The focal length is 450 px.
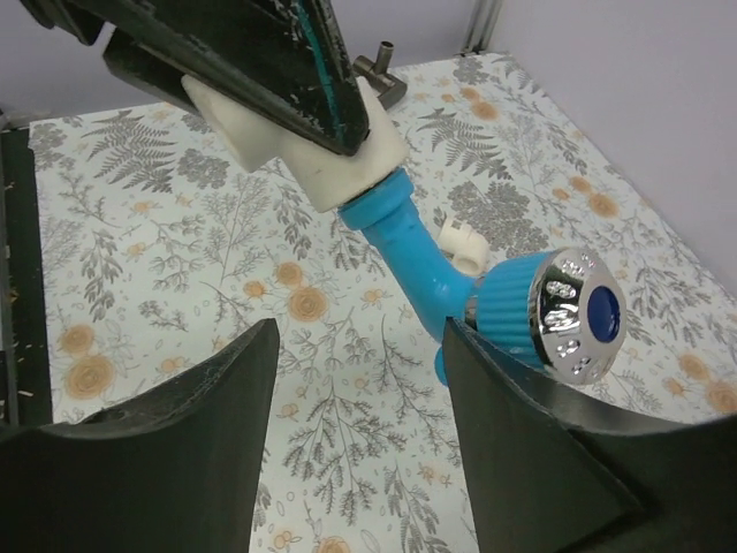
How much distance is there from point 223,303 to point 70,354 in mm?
138

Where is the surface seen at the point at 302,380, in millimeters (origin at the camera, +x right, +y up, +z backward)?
(-59, -93, -411)

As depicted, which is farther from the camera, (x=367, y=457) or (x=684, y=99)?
(x=684, y=99)

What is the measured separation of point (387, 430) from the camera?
0.395 m

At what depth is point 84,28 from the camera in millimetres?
128

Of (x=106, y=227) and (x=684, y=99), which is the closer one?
(x=106, y=227)

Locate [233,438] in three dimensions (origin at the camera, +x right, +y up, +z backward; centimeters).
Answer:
(-2.8, -3.4, -9.6)

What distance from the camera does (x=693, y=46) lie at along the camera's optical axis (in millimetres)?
496

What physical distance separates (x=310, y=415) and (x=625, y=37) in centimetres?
58.8

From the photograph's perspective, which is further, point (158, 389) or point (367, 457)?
point (367, 457)

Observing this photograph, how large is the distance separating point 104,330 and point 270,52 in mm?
384

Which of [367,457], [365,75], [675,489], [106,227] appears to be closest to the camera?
[675,489]

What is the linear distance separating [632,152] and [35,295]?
2.352 ft

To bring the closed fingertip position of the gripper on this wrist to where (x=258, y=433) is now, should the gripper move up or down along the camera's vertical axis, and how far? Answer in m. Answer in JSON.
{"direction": "down", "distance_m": 0.023}

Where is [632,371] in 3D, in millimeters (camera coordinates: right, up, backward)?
(271, -95, -455)

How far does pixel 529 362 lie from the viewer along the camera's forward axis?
125 millimetres

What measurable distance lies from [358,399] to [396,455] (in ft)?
0.191

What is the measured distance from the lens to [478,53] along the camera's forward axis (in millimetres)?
790

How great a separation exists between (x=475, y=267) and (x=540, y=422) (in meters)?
0.421

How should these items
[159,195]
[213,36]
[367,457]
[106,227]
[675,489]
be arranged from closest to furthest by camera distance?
[675,489] → [213,36] → [367,457] → [106,227] → [159,195]

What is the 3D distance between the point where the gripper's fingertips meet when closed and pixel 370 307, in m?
0.311

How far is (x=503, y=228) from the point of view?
538 millimetres

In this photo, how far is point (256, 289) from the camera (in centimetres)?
45.6

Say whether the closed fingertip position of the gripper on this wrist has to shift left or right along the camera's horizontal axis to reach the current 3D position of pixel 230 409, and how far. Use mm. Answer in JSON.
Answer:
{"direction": "left", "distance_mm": 26}

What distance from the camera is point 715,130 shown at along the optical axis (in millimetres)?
499

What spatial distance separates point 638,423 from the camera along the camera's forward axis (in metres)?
0.067

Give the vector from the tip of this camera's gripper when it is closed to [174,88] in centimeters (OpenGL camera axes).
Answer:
(-6.2, 8.1, 0.0)
